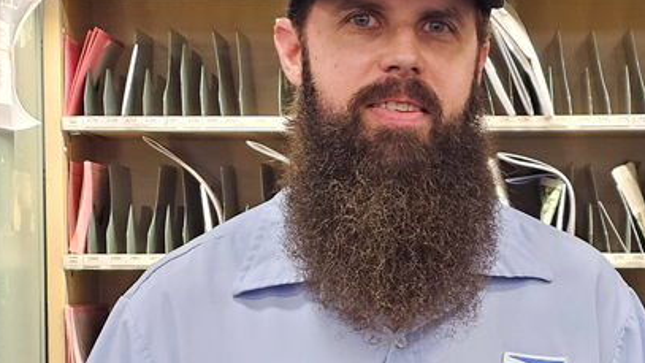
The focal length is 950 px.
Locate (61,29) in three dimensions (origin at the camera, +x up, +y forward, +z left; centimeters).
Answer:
(41, 263, 71)

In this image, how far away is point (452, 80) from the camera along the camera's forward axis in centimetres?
115

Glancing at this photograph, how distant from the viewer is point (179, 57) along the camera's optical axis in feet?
8.71

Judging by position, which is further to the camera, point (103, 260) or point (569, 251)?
point (103, 260)

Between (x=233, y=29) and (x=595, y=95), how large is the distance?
1.10 meters

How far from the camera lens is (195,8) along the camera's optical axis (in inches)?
115

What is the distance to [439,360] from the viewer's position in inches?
43.1

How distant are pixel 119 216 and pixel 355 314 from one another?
1698 mm

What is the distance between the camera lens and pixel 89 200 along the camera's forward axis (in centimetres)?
260

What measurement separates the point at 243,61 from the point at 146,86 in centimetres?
27

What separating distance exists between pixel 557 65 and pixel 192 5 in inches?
43.9

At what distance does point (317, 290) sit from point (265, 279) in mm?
65

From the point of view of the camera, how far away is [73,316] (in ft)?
8.57

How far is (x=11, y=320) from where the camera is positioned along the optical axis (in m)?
2.47

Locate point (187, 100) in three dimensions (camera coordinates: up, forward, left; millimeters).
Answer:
(218, 2590, 361)

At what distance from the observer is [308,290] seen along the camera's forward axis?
1.16 metres

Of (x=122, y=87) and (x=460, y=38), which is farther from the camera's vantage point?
(x=122, y=87)

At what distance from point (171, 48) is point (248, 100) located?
26 centimetres

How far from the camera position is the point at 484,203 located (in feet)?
4.16

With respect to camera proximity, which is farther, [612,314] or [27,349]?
[27,349]

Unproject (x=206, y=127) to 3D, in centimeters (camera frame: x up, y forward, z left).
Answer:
(14, 254, 30)
